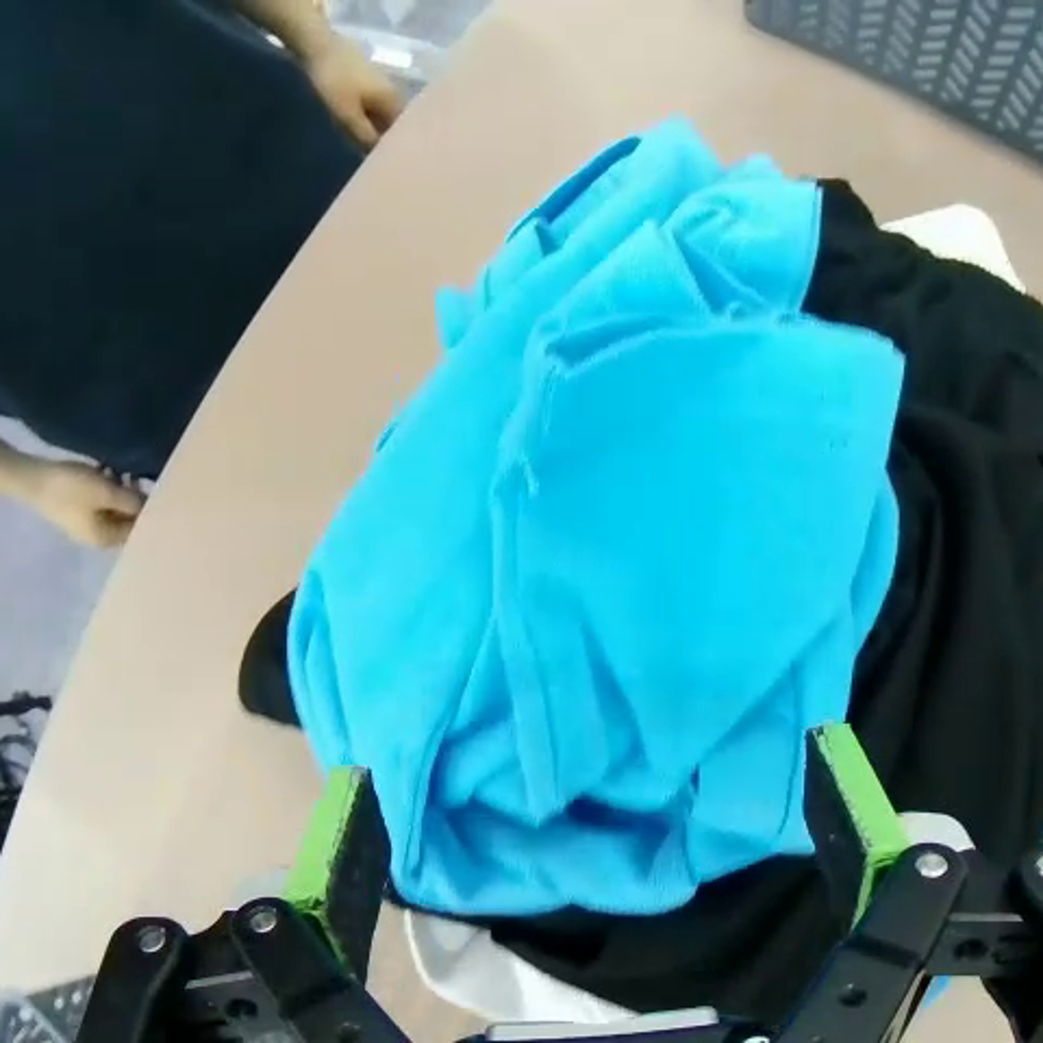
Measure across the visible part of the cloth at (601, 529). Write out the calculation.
Actual span: about 14.6 cm
Edges: (372, 461), (876, 611)
Apparent span = sqrt((876 - 372)^2 + (611 - 461)^2) = 526 px
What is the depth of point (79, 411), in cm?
46.6
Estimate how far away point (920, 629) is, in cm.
20.8
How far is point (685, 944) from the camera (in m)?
0.22
